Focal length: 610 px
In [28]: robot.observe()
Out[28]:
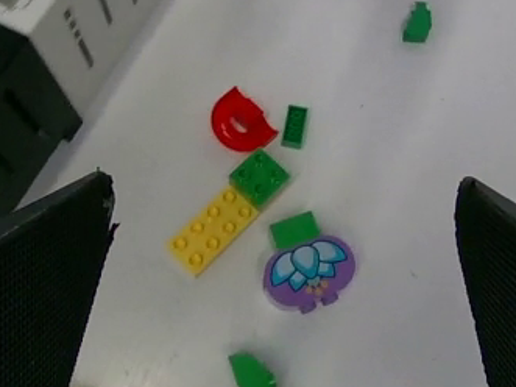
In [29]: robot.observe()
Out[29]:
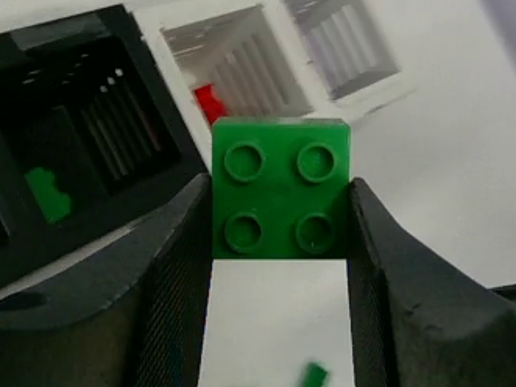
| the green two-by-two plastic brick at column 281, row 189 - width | 30mm |
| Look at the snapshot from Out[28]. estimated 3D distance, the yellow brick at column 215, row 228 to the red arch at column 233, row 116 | 87mm |
